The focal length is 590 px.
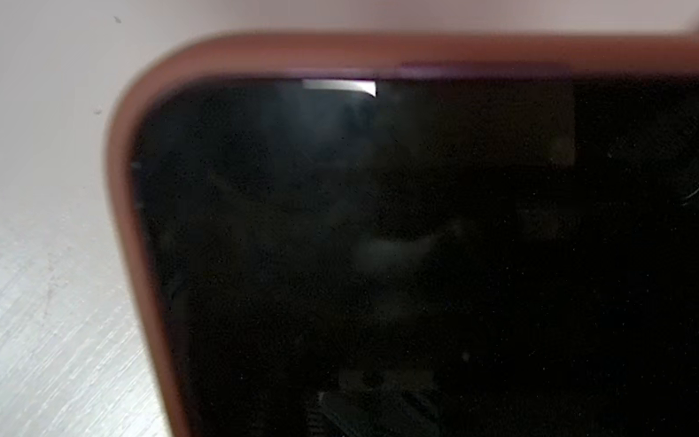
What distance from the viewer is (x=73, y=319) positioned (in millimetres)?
208

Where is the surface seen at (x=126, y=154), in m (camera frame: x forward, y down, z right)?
(0.064, -0.006, -0.020)

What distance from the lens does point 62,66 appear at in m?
0.195

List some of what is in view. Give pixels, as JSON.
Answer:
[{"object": "phone", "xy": [466, 348]}]

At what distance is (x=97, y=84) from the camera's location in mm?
197

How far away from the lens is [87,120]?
0.650 ft

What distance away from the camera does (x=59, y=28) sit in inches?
7.61

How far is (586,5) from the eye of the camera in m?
0.210

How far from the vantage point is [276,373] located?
73mm

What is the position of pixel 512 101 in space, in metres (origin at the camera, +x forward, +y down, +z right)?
(0.055, -0.010, 0.016)

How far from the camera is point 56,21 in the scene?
0.632ft
